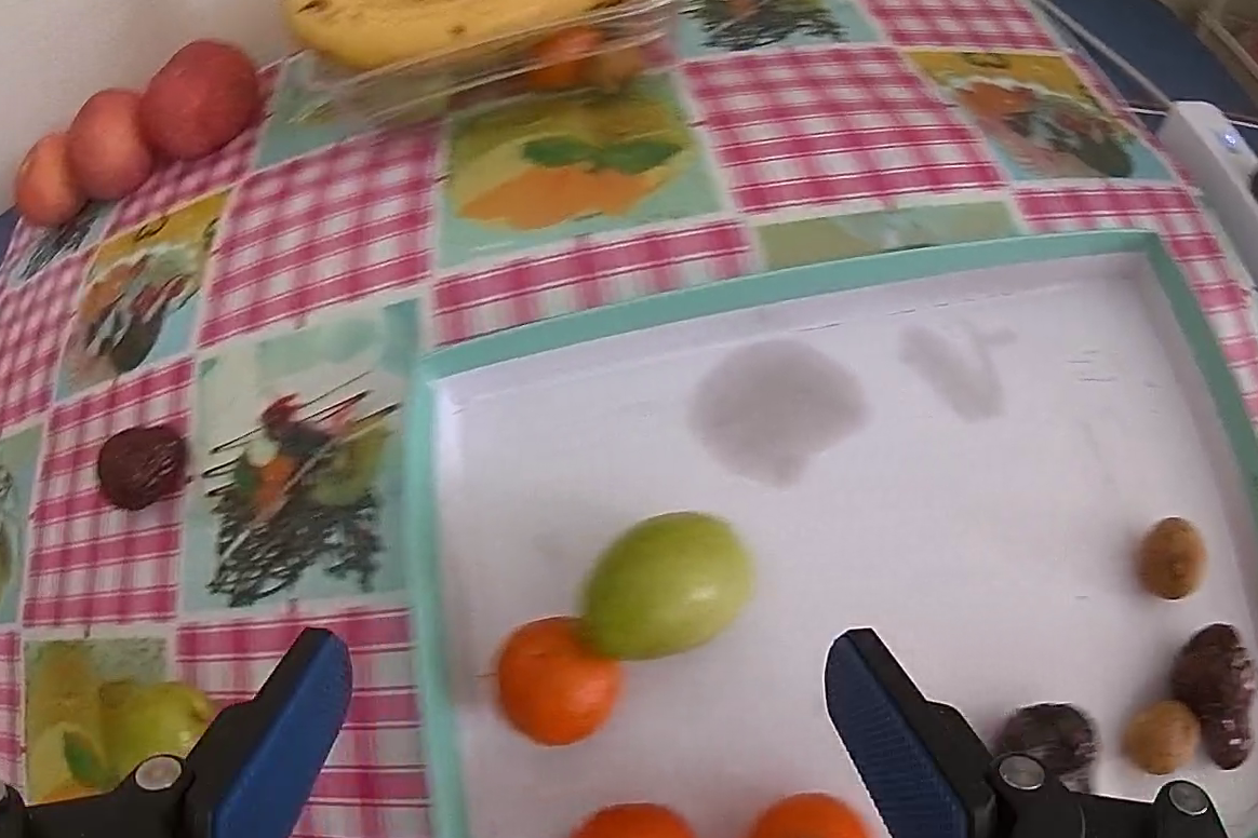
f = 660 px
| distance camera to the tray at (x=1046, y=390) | 19.7 centimeters |
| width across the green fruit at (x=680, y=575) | 4.6 centimeters |
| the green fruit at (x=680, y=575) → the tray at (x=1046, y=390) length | 15.6 centimeters |
